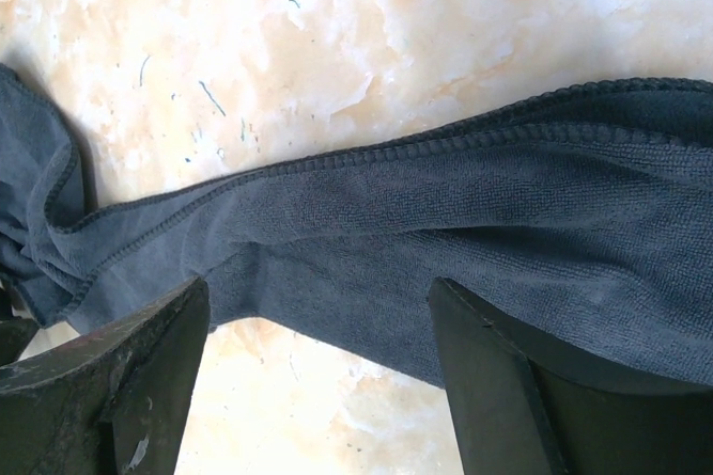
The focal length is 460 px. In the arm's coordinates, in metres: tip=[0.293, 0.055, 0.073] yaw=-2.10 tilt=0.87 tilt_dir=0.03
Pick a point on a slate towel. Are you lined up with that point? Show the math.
Slate towel: at (590, 200)
Going straight down, the gripper lands at: (389, 254)
Gap right in the image ~ 0.071 m
Gap up in the image ~ 0.029 m
Image right, in the arm's axes = (cos(yaw), sin(yaw)) = (cos(-2.10), sin(-2.10)) = (-0.505, -0.863)
Image up, in the arm's axes = (-sin(yaw), cos(yaw)) = (0.863, -0.505)
Move = gap right * image right + gap up * image up = 0.071 * (-0.505, -0.863) + 0.029 * (0.863, -0.505) = (-0.011, -0.076) m
Goal = tip + move = (0.293, 0.055) + (-0.011, -0.076) = (0.282, -0.021) m
Length of the move = sqrt((-0.011)**2 + (-0.076)**2) = 0.077 m
Lined up (within 0.02 m)? 0.077 >= 0.02, so no
